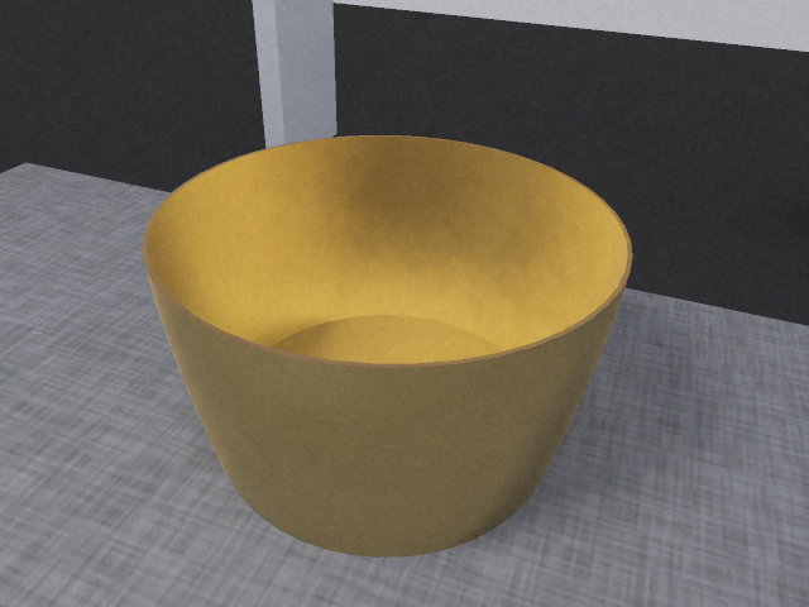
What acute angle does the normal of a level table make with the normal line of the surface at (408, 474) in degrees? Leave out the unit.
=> 82
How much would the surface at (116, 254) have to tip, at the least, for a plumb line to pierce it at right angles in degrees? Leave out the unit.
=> 0
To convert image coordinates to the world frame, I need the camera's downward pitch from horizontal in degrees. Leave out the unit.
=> 34
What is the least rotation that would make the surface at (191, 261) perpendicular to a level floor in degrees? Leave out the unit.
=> 6
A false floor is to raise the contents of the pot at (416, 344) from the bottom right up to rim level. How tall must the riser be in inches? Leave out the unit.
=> 4
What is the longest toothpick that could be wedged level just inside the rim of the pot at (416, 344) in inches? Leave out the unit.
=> 7
